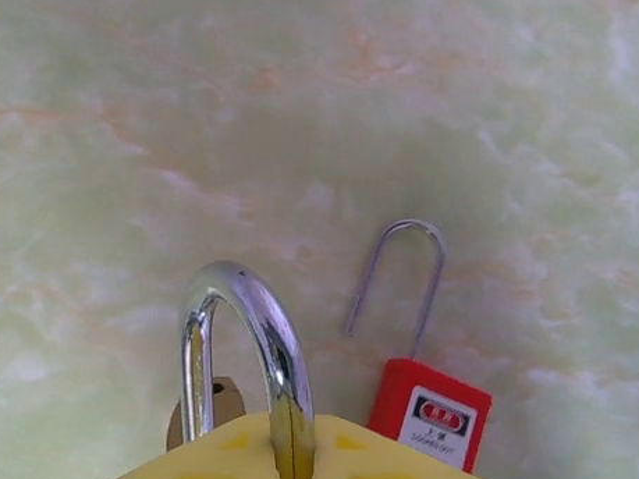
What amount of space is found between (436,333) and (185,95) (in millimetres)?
145

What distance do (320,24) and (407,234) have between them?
0.103 m

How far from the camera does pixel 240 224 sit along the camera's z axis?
0.719ft

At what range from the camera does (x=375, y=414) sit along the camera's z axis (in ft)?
0.701

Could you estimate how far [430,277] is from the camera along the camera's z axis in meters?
0.237

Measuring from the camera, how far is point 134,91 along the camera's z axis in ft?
0.713

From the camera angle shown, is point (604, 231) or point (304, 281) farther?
point (604, 231)

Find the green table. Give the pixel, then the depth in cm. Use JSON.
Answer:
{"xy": [45, 106], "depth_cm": 20.6}

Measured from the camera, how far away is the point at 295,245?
0.734 ft

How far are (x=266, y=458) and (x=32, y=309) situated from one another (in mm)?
152

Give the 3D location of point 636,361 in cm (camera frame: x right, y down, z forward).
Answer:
(14.6, 5.6, 25.8)

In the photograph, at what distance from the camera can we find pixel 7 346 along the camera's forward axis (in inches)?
7.39

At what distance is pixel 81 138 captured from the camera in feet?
0.683

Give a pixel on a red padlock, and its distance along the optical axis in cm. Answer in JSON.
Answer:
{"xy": [433, 414], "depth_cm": 20.5}

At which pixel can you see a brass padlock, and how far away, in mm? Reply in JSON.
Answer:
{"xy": [277, 346], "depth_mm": 80}

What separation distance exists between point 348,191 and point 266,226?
40 mm

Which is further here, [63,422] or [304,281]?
[304,281]

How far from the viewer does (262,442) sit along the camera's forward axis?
81 mm

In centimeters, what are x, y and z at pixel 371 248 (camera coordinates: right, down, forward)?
(2.2, 0.4, 23.2)

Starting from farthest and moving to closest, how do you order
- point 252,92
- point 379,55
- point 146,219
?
point 379,55, point 252,92, point 146,219
